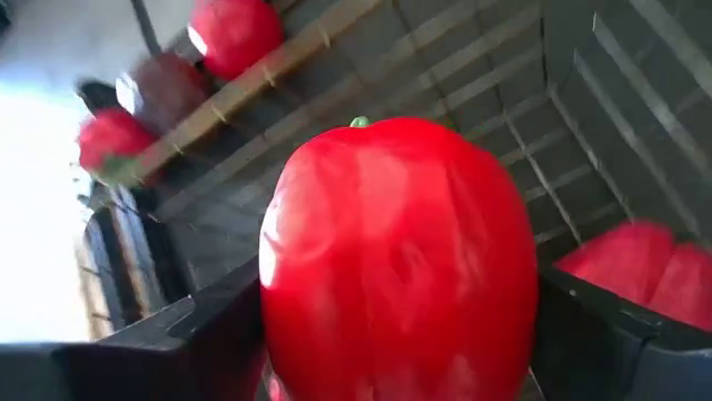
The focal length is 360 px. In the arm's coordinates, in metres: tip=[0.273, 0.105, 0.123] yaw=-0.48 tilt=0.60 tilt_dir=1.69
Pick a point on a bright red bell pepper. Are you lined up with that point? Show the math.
Bright red bell pepper: at (395, 262)
Going straight down, the gripper lands at: (392, 266)
Error right in the image ≈ 0.012 m
Error up in the image ≈ 0.002 m
Image right, in the arm's axes = (cos(yaw), sin(yaw)) = (cos(-0.48), sin(-0.48)) = (0.887, -0.462)
Image up, in the arm's axes = (-sin(yaw), cos(yaw)) = (0.462, 0.887)
Move = error right · image right + error up · image up = 0.012 · (0.887, -0.462) + 0.002 · (0.462, 0.887) = (0.012, -0.004) m
New position = tip + move = (0.273, 0.105) + (0.012, -0.004) = (0.285, 0.101) m
Length of the move = √(0.012² + (-0.004)²) = 0.013 m
Lined up (within 0.02 m)? 0.013 < 0.02, so yes
